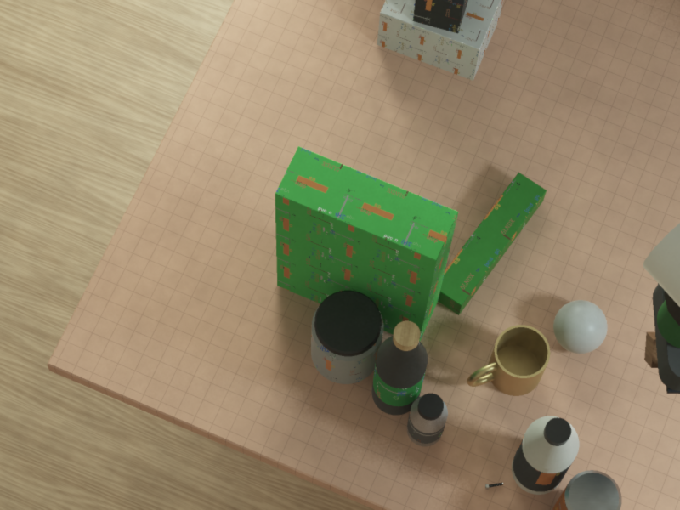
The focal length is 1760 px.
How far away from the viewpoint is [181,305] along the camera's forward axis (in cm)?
221.6

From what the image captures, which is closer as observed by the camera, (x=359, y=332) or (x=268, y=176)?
(x=359, y=332)

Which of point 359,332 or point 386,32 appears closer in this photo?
point 359,332

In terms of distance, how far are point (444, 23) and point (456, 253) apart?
11.63 inches

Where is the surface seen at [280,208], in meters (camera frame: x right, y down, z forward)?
(-0.068, -0.052, 1.981)

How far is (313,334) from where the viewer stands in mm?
2099

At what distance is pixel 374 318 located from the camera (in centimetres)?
208.8

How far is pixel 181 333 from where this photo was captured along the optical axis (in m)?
2.203

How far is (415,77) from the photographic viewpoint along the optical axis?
2338mm

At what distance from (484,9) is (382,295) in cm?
43.0

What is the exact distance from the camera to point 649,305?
223.2 cm

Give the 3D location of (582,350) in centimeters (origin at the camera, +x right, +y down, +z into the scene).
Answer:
(30.0, 11.8, 216.7)

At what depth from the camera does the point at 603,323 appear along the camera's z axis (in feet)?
7.095

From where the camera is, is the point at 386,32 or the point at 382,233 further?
the point at 386,32

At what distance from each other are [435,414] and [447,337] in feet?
0.558

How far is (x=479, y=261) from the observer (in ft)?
7.240

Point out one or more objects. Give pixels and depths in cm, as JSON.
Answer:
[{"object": "box", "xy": [360, 239], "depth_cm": 196.1}]

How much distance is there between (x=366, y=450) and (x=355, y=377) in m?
0.091
